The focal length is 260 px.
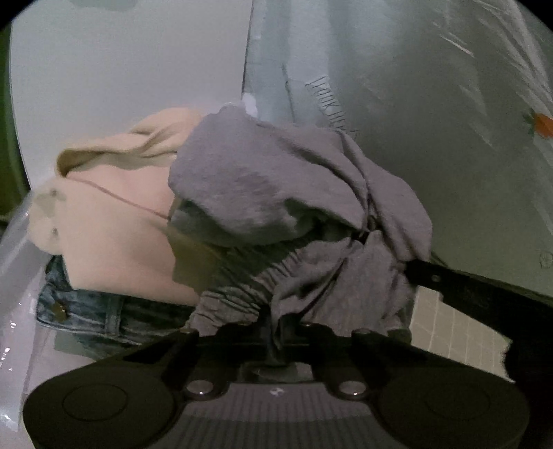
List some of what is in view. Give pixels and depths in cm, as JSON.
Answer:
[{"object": "beige garment", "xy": [114, 235], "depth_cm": 13.6}, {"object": "crumpled grey cotton garment", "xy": [294, 193], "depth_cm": 12.4}]

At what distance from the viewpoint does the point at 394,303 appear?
150 millimetres

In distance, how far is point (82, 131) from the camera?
21.6 centimetres

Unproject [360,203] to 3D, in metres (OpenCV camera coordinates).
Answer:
(0.058, -0.030, 0.155)

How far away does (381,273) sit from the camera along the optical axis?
0.496 feet

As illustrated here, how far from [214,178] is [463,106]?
0.954ft

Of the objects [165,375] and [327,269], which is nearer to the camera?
[165,375]

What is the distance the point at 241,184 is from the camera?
4.79 inches

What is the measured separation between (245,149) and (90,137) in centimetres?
23.4

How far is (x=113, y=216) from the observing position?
0.14m

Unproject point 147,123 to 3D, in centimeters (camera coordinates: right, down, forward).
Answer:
(-9.8, -10.1, 17.0)

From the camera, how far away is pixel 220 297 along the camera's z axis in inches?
5.52

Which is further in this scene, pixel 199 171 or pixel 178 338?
pixel 199 171

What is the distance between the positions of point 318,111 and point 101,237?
351 millimetres

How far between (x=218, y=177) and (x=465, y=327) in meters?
0.39

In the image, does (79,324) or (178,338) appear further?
(79,324)

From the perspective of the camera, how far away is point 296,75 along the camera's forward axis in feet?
1.08

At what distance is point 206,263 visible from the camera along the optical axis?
15.1cm
